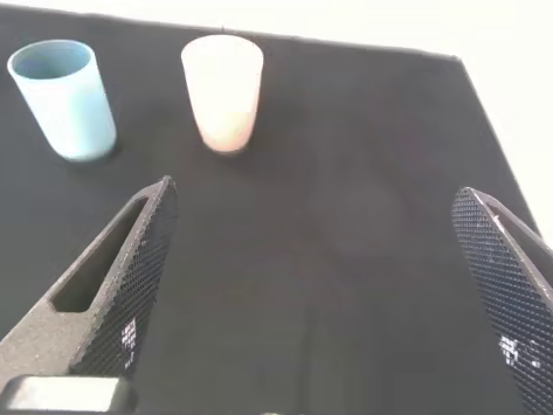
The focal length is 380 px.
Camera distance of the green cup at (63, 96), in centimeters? Estimated at 34.1 cm.
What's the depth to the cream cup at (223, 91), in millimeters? Somewhere near 362 mm.
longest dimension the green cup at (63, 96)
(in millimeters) Looks like 118 mm.
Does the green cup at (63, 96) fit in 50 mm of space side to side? No
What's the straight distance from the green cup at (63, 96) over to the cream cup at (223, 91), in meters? About 0.144 m, straight-line.
